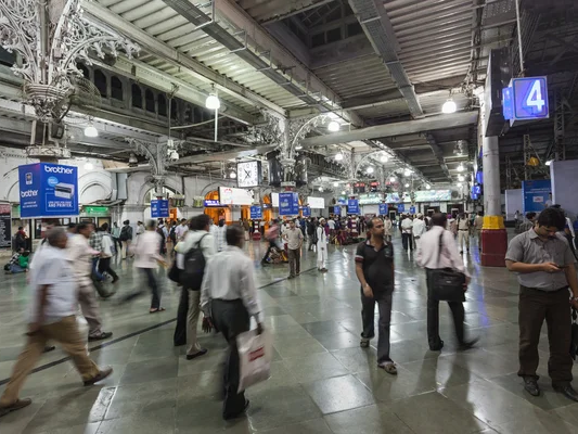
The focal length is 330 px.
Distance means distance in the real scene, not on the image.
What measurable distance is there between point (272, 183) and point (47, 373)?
33.3ft

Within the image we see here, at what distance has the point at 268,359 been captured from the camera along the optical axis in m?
2.42

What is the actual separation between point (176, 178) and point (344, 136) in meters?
13.5

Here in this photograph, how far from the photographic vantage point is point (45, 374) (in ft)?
11.2

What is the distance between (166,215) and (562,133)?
15962 mm

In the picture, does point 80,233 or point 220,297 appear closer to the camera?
point 220,297

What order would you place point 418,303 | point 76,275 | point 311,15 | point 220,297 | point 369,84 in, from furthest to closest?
point 369,84
point 311,15
point 418,303
point 76,275
point 220,297

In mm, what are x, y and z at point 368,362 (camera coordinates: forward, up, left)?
(3378, -1512, -820)

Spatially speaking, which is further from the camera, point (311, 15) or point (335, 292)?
point (311, 15)

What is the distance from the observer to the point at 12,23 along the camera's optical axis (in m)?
4.69

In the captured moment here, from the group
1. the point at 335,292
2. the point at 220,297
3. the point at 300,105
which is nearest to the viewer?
the point at 220,297

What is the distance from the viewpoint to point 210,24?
206 inches

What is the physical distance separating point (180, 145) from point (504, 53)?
479 inches

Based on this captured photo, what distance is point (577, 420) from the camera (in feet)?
7.68

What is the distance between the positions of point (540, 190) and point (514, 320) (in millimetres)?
10758

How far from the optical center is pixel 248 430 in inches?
94.2

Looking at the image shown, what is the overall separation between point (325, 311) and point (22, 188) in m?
4.85

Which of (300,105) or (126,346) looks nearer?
(126,346)

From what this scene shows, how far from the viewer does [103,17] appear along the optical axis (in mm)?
5868

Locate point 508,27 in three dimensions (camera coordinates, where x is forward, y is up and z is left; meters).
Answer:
(6.57, 3.82, -4.43)

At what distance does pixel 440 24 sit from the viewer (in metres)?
6.40

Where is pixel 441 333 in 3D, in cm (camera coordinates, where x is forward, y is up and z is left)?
(412, -148, -194)

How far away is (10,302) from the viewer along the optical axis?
6644 millimetres
